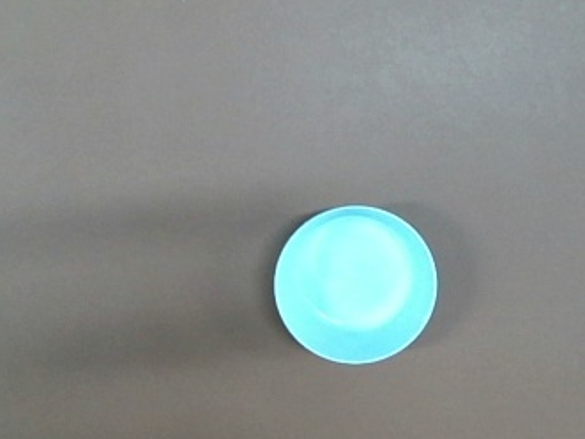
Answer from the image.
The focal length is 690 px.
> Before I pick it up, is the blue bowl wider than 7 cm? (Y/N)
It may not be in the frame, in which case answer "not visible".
Y
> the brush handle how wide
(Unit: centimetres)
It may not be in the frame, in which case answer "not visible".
not visible
